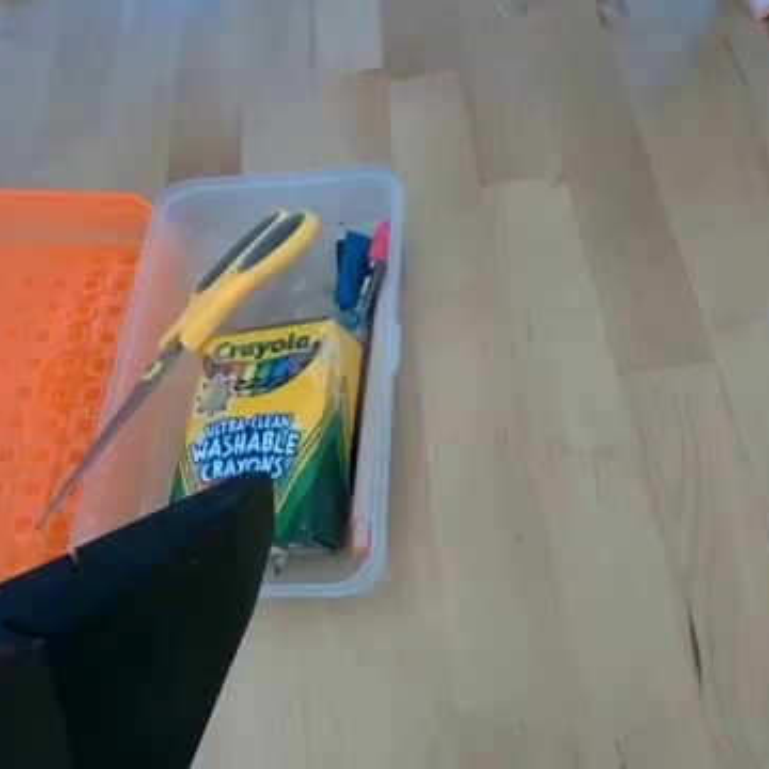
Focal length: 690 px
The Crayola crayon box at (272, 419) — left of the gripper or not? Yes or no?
Yes
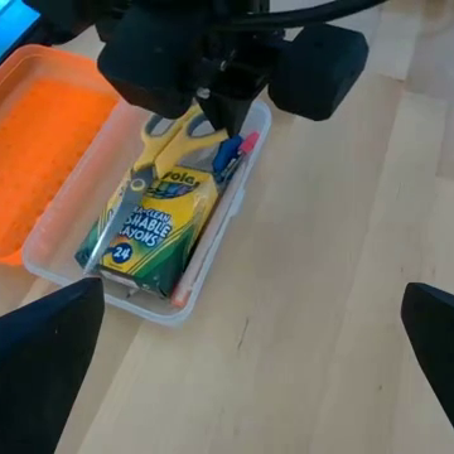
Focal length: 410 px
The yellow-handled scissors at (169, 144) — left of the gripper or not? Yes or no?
Yes
